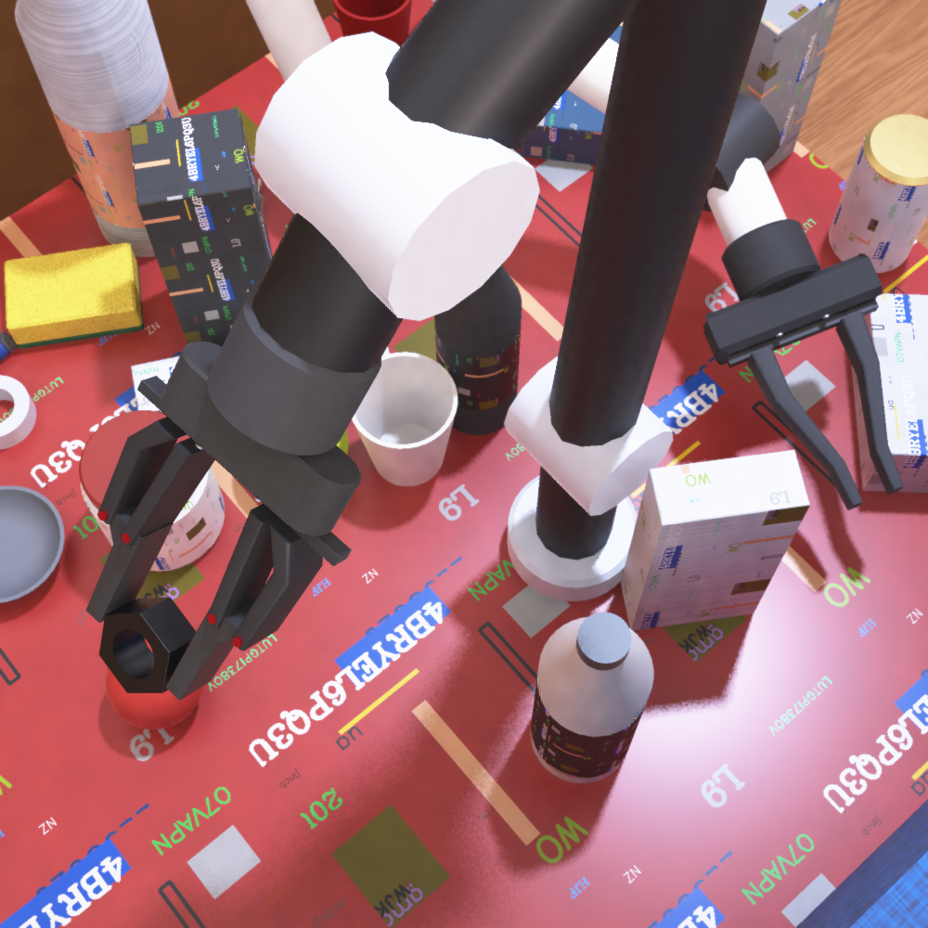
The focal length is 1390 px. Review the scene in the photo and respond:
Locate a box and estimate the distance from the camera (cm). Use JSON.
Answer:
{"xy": [201, 216], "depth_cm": 94.1}

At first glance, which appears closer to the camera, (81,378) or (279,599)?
(279,599)

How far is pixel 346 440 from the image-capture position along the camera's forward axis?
101.0 centimetres

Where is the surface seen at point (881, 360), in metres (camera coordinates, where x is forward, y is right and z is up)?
(1.012, 0.303, 0.075)

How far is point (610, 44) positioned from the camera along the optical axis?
0.956 meters

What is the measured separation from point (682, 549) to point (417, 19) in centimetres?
61.5

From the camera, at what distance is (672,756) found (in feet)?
3.112

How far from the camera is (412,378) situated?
3.315 feet

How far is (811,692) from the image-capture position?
3.174 ft

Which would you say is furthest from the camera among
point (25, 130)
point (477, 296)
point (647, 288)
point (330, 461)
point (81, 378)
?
point (25, 130)

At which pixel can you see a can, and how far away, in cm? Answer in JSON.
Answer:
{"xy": [884, 194], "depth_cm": 102.9}

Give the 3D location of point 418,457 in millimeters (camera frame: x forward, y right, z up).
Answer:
(979, -32, 5)

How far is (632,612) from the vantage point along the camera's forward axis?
96.9cm

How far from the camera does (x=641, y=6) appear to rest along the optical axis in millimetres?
546

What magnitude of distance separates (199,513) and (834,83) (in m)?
1.586

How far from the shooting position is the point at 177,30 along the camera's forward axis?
143.6cm

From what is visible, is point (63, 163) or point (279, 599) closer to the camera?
point (279, 599)

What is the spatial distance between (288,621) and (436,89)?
58.7 centimetres

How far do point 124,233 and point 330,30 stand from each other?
0.285 meters
